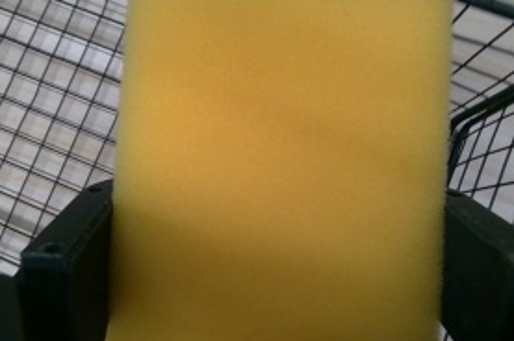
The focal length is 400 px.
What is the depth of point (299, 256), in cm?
7.8
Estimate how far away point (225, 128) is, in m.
0.079
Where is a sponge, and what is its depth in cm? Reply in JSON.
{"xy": [284, 180], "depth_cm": 7.9}
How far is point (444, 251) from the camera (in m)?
0.080
